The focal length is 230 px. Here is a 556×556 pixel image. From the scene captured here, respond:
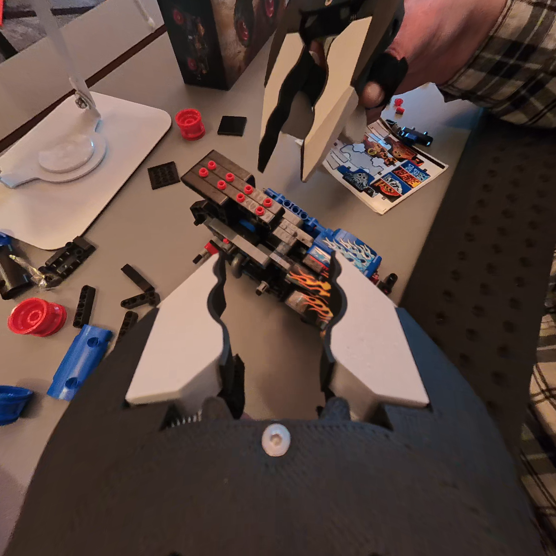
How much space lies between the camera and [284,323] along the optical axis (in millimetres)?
206

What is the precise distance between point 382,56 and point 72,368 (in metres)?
0.322

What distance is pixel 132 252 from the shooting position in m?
0.237

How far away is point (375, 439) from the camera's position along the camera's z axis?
4.9 cm

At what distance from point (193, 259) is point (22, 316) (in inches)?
5.84

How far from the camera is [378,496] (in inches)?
1.64

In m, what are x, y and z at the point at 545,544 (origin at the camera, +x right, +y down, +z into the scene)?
(0.241, 0.240, 0.210)

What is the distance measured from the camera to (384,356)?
0.071 m

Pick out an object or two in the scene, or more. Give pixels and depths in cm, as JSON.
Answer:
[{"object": "half-built truck", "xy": [270, 237], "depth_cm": 16.3}, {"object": "grey table", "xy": [156, 216], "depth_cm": 25.2}]

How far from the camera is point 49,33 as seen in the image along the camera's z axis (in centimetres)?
22.7

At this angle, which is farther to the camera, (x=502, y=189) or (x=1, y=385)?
(x=502, y=189)

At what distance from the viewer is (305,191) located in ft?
0.854

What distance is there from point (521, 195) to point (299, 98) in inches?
9.10

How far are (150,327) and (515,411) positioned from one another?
23.2 centimetres

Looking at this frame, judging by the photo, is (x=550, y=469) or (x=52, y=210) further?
(x=52, y=210)

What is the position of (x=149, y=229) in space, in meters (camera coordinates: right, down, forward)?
(-0.135, -0.051, 0.247)

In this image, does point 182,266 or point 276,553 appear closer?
point 276,553

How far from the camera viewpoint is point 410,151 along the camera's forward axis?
0.277 metres
